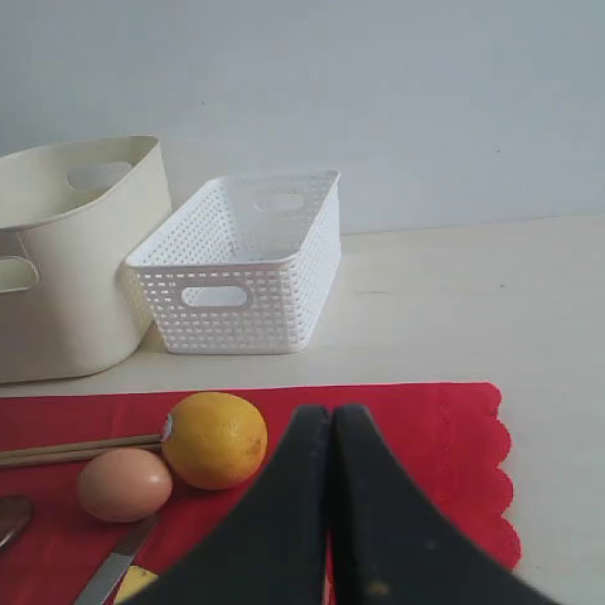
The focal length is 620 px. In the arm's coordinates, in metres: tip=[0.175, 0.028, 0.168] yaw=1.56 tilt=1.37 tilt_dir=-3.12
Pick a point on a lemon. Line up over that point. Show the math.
Lemon: pixel (216, 439)
Spot straight below the gripper: below the image
Error right in the image ~ -0.089 m
Error up in the image ~ 0.171 m
Image right, in the arm's axes = (cos(yaw), sin(yaw)) = (cos(1.56), sin(1.56)) = (0.011, 1.000)
Image up, in the arm's axes = (-sin(yaw), cos(yaw)) = (-1.000, 0.011)
Move = error right * image right + error up * image up = -0.089 * (0.011, 1.000) + 0.171 * (-1.000, 0.011) = (-0.172, -0.087) m
Goal = tip + move = (0.175, 0.028) + (-0.172, -0.087) = (0.003, -0.059) m
Length of the move = sqrt((-0.172)**2 + (-0.087)**2) = 0.193 m
Lined up to begin with (within 0.02 m)? 0.193 >= 0.02, so no
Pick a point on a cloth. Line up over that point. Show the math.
Cloth: pixel (455, 435)
Spot straight below the gripper: below the image
Error right in the image ~ 0.051 m
Error up in the image ~ 0.196 m
Image right, in the arm's axes = (cos(yaw), sin(yaw)) = (cos(1.56), sin(1.56)) = (0.011, 1.000)
Image up, in the arm's axes = (-sin(yaw), cos(yaw)) = (-1.000, 0.011)
Move = error right * image right + error up * image up = 0.051 * (0.011, 1.000) + 0.196 * (-1.000, 0.011) = (-0.195, 0.053) m
Goal = tip + move = (0.175, 0.028) + (-0.195, 0.053) = (-0.020, 0.081) m
Length of the move = sqrt((-0.195)**2 + 0.053**2) = 0.202 m
Lined up to begin with (within 0.02 m)? 0.202 >= 0.02, so no
